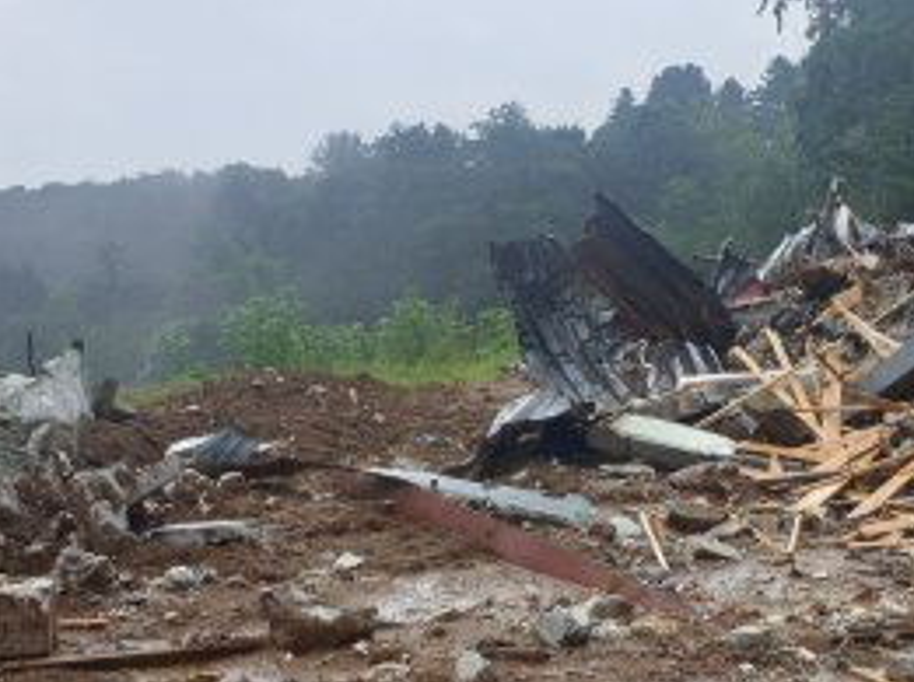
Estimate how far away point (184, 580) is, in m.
9.094
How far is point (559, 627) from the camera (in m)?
7.633
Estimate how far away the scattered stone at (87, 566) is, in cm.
893.0
